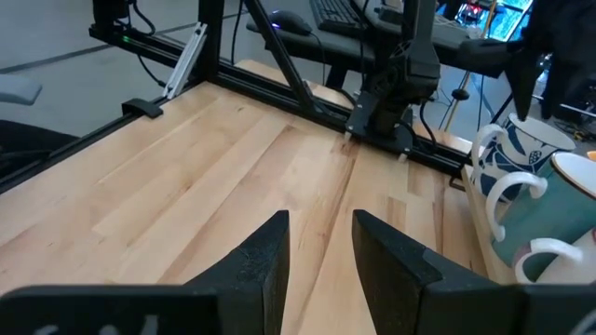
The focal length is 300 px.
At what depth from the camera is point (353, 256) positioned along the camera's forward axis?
358 millimetres

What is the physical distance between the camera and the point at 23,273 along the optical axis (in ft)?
0.850

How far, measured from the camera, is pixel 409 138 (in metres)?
0.565

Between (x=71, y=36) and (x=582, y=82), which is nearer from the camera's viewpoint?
(x=582, y=82)

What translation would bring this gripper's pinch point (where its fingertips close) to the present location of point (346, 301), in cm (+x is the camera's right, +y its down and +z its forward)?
(4.2, 11.9, 20.2)

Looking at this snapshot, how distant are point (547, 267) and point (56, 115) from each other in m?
1.849

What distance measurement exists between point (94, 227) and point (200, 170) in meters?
0.140

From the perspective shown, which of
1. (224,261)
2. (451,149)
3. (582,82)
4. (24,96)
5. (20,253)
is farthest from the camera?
(24,96)

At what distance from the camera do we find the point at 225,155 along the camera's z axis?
446 mm

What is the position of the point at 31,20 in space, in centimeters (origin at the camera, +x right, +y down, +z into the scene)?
(-191.3, -106.5, 214.8)

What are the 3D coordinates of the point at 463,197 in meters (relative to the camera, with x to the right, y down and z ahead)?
(0.283, 0.050, 0.506)

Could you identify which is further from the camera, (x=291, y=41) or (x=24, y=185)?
(x=291, y=41)

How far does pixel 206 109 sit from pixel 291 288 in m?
0.356

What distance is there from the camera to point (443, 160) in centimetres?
55.7

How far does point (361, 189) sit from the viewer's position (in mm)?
461

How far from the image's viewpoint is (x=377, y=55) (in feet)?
2.691

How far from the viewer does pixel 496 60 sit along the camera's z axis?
0.350 m

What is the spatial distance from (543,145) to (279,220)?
40.7 centimetres

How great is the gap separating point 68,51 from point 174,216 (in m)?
2.241

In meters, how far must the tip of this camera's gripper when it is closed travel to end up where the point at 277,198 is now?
0.296

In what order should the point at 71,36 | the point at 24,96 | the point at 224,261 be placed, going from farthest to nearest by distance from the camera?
the point at 71,36 > the point at 24,96 > the point at 224,261

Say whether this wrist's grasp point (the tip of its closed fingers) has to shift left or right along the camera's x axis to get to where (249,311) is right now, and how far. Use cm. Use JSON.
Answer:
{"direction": "left", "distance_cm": 1.8}

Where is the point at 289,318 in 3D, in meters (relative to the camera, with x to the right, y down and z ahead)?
(-0.007, 0.142, 0.283)

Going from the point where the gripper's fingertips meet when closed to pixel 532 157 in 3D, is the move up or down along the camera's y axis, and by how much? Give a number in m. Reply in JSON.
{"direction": "up", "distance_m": 0.032}

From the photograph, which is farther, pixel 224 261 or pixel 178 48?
pixel 178 48

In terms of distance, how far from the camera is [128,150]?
1.335 ft

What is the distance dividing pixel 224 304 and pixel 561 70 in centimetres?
43.2
